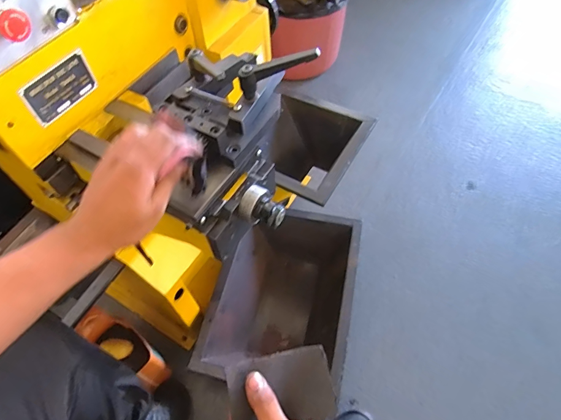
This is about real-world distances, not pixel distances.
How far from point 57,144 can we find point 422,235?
100.6 cm

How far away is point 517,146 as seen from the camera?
1.387m

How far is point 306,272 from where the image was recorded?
1.086 metres

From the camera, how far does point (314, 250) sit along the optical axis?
43.09 inches

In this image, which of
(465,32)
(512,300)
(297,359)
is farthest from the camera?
(465,32)

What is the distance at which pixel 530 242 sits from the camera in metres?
1.187

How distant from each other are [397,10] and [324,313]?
61.67 inches

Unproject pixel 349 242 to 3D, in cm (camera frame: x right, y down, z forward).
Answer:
(18.5, 8.8, 104.3)

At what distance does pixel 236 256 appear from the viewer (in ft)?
3.401

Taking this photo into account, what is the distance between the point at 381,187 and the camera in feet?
4.223

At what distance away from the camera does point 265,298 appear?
1.099 m

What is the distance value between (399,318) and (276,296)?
339 millimetres

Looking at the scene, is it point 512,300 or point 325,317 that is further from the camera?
point 512,300

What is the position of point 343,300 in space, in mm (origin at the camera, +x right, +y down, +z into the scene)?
(156, 228, 963)

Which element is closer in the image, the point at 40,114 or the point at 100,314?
the point at 40,114

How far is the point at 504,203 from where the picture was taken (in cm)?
124.3

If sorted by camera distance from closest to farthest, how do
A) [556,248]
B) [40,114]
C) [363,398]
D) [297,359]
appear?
[297,359]
[40,114]
[363,398]
[556,248]

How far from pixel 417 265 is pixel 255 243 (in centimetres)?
46.9

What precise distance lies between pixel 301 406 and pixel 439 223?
0.970 m

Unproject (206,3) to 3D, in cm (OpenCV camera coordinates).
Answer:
(-14.5, -39.9, 72.8)

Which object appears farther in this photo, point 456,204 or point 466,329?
point 456,204

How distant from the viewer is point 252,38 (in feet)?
2.798

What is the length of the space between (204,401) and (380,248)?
639 mm
